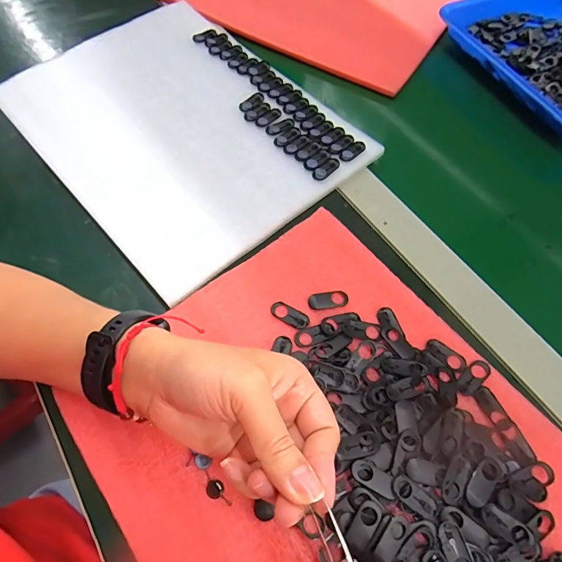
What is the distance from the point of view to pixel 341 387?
0.292 meters

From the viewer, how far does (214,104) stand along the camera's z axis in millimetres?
438

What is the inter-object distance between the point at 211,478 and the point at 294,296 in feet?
0.475

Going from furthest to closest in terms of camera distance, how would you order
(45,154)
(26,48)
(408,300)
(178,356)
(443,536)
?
(26,48) > (45,154) > (408,300) > (443,536) > (178,356)

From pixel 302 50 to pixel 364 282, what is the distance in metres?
0.357

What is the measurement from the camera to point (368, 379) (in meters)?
0.296

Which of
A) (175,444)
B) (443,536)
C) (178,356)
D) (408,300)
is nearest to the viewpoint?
(178,356)

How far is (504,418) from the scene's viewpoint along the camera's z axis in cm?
28.5

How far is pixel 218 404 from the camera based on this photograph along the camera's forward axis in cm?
19.8

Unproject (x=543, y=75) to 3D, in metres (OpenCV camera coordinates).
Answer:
(0.301, -0.236, 0.471)

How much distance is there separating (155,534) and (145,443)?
5.4 centimetres

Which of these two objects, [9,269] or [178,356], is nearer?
[178,356]

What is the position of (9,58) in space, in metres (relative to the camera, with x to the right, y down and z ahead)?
(-0.325, -0.266, 0.490)

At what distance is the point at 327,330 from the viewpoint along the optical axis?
1.033 feet

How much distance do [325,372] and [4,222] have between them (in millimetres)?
318

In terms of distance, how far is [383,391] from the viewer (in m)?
0.288

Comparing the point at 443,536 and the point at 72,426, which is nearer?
the point at 443,536

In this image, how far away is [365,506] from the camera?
251 mm

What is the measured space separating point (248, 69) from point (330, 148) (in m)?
0.151

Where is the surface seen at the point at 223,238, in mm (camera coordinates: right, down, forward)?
(-50, -37, 354)

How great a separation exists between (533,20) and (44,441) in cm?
119.3

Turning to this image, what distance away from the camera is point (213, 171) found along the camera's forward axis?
1.293 ft
